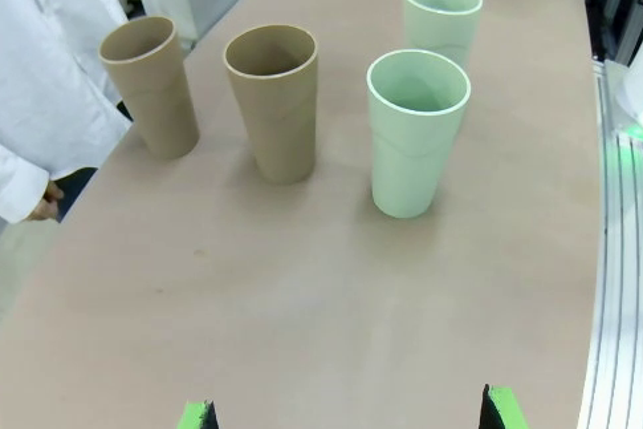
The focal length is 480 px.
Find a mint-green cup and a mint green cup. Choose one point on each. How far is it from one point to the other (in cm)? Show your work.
Mint-green cup: pixel (419, 89), depth ≈ 42.5 cm
Mint green cup: pixel (427, 12), depth ≈ 43.4 cm
Difference in the image plane ≈ 9.4 cm
Depth difference = 43.4 - 42.5 = 0.9 cm
Straight-line distance = √(difference in the image plane² + depth difference²) = √(9.4² + 0.9²) = 9.4 cm
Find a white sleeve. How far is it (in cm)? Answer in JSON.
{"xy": [9, 182], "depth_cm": 61.6}
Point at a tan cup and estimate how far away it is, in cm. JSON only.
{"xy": [171, 116], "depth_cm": 51.2}
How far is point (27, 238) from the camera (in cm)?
166.9
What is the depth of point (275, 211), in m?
0.52
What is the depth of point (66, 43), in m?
0.61
